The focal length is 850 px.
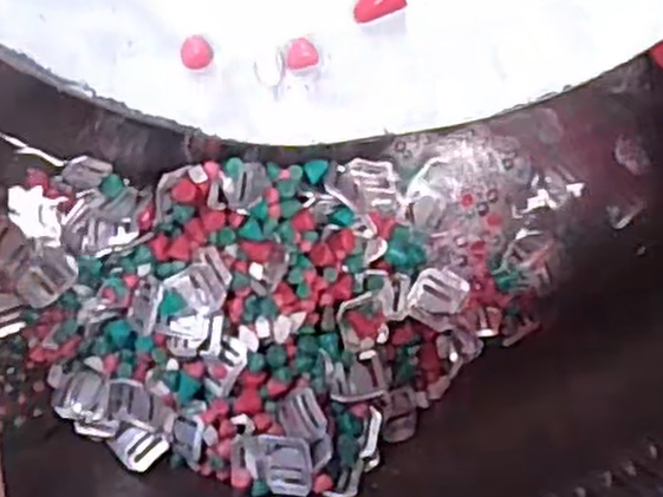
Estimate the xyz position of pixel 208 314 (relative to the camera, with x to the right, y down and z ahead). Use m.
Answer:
(-0.074, 0.039, 0.505)

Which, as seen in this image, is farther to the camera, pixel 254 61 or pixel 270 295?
pixel 270 295

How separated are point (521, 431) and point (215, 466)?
8.28 inches

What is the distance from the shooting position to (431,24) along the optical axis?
285mm

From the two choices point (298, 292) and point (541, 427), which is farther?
point (541, 427)

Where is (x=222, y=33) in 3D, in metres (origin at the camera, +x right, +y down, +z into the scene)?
(-0.035, -0.070, 0.267)

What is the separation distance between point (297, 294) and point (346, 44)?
0.258 metres

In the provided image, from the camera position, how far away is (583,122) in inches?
23.55

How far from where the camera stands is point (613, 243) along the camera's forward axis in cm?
61.4

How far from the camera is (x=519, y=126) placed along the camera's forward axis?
586mm

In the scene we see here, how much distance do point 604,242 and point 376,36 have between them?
0.379 meters

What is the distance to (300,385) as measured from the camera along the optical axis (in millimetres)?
507

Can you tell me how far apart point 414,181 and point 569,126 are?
0.121 metres

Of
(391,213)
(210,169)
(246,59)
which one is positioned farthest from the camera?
(391,213)

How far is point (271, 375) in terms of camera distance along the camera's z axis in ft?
1.665

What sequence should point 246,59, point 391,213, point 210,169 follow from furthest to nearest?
1. point 391,213
2. point 210,169
3. point 246,59

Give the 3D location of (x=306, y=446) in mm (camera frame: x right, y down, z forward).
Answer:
(-16, 111, 499)

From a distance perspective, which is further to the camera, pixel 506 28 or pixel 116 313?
pixel 116 313

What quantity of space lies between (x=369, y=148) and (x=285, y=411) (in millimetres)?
171

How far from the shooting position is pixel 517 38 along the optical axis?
11.50 inches

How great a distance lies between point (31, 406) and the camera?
20.16 inches

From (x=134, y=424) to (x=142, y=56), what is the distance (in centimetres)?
30.9

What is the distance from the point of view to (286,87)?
276mm
